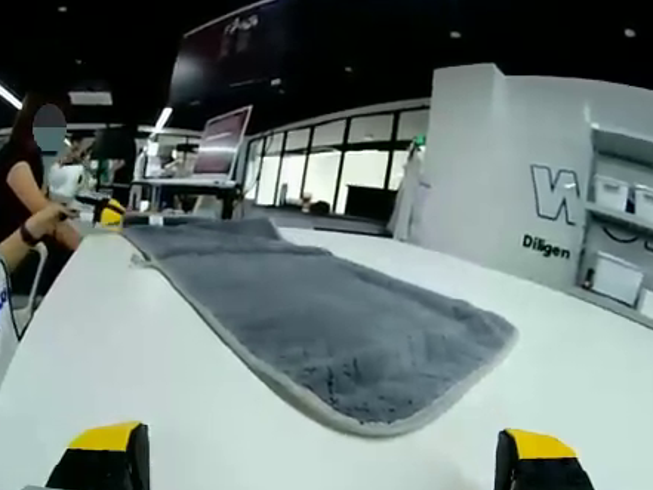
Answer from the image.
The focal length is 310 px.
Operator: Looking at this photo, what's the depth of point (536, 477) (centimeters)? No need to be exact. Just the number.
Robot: 5
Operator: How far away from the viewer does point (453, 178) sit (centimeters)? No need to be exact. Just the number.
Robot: 283
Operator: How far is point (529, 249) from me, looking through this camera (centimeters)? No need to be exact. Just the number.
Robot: 232
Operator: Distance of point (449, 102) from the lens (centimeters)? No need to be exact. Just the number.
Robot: 282
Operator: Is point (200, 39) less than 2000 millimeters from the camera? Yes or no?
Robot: Yes
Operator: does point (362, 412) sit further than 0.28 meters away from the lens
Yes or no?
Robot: No
